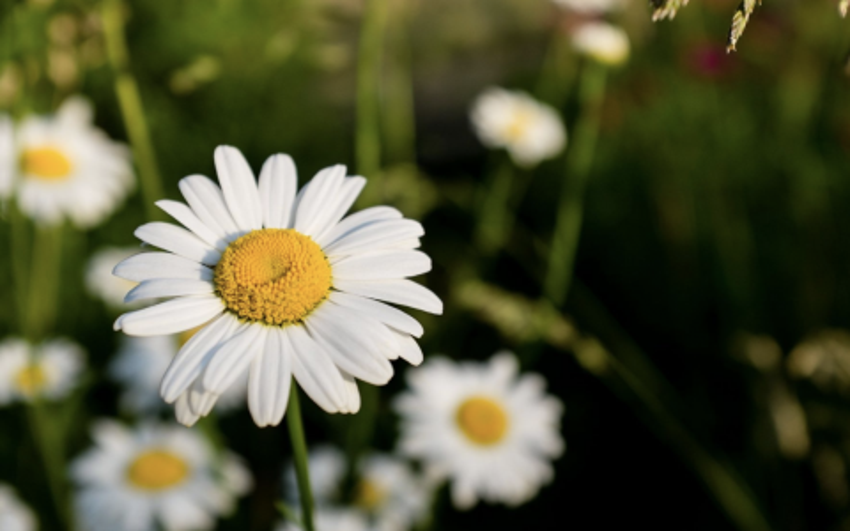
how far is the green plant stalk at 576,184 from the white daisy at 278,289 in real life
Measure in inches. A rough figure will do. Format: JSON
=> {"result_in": 7}
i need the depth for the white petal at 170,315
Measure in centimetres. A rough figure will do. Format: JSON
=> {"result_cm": 16}
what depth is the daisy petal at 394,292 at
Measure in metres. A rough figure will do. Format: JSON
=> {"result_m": 0.17}
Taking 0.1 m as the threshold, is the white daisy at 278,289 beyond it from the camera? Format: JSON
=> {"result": true}
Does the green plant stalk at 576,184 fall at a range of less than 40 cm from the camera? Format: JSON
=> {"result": true}
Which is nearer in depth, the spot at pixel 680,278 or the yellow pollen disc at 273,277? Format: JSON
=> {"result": "yellow pollen disc at 273,277"}
